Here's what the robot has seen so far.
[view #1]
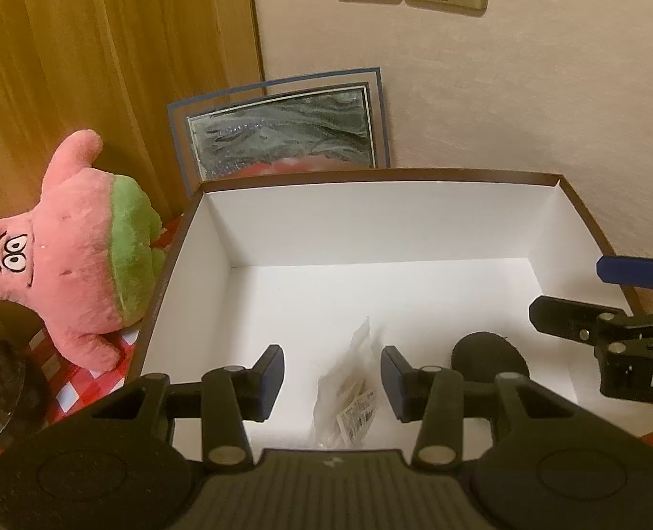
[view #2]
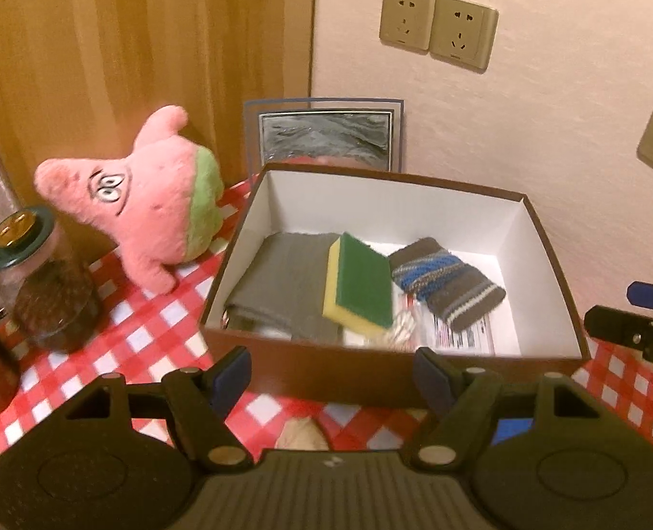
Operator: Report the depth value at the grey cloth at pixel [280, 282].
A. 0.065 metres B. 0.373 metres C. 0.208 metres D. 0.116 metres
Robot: B. 0.373 metres
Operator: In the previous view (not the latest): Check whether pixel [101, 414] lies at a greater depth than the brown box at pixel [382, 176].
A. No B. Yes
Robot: A. No
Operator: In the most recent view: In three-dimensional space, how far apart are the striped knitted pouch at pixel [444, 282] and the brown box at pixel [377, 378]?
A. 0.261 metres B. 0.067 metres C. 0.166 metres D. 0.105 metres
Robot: C. 0.166 metres
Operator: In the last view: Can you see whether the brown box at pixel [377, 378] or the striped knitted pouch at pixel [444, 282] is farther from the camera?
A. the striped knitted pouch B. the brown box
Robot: A. the striped knitted pouch
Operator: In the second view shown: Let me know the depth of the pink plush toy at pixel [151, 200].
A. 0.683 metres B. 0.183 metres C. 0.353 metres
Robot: C. 0.353 metres
